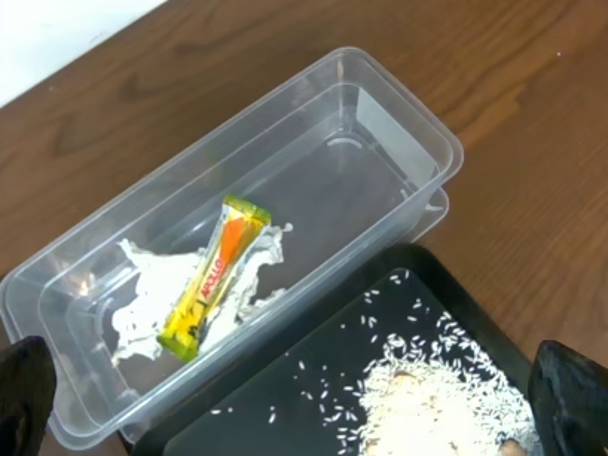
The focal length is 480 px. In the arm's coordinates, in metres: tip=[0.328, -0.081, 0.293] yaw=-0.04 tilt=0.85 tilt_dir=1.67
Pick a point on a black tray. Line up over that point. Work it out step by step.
Black tray: pixel (202, 443)
Where the gripper would land: (347, 410)
Error right in the picture ≈ -0.110 m
Error up in the picture ≈ -0.024 m
Picture right, in the arm's axes = (cos(yaw), sin(yaw)) = (cos(-0.04), sin(-0.04)) = (0.999, -0.040)
Picture up, in the arm's axes = (-sin(yaw), cos(yaw)) = (0.040, 0.999)
Move = error right × picture right + error up × picture up = -0.110 × (0.999, -0.040) + (-0.024) × (0.040, 0.999) = (-0.111, -0.020) m
Goal = tip + move = (0.328, -0.081) + (-0.111, -0.020) = (0.217, -0.101) m
Length of the move = √((-0.111)² + (-0.020)²) = 0.113 m
Lined up already (within 0.02 m)? 0.113 ≥ 0.02, so no
